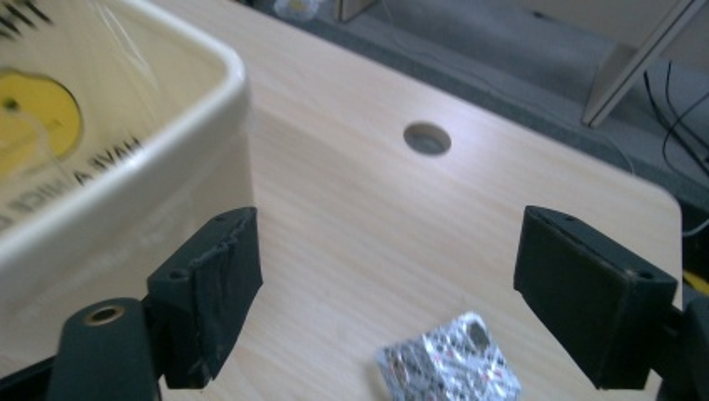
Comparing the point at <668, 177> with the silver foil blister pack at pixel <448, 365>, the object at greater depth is the point at <668, 177>.
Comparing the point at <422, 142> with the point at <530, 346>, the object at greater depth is the point at <422, 142>.
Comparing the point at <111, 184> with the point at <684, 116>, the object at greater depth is the point at <684, 116>.
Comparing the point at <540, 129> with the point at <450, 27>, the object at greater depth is the point at <450, 27>.
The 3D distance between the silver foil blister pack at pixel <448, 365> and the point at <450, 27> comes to one hundred eighty-five centimetres.
